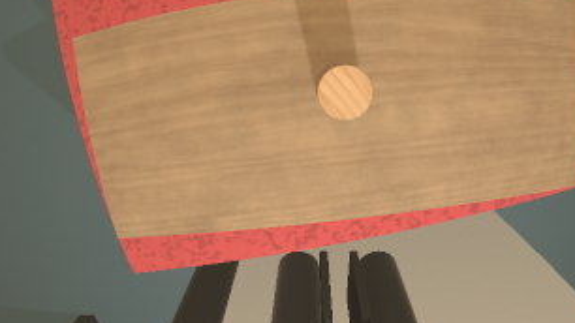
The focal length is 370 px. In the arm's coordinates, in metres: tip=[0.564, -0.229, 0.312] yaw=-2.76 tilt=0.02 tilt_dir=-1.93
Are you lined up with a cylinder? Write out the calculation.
Cylinder: pixel (342, 91)
Spot straight below the gripper: (313, 113)
Offset right in the image ~ 0.026 m
Offset up in the image ~ 0.035 m
Image right, in the arm's axes = (cos(yaw), sin(yaw)) = (cos(-2.76), sin(-2.76)) = (-0.928, -0.372)
Image up, in the arm's axes = (-sin(yaw), cos(yaw)) = (0.372, -0.928)
Move = offset right * image right + offset up * image up = 0.026 * (-0.928, -0.372) + 0.035 * (0.372, -0.928) = (-0.011, -0.042) m
New position = tip + move = (0.564, -0.229) + (-0.011, -0.042) = (0.553, -0.271) m
Length of the move = sqrt((-0.011)**2 + (-0.042)**2) = 0.043 m
Lined up (within 0.02 m)? 0.043 >= 0.02, so no
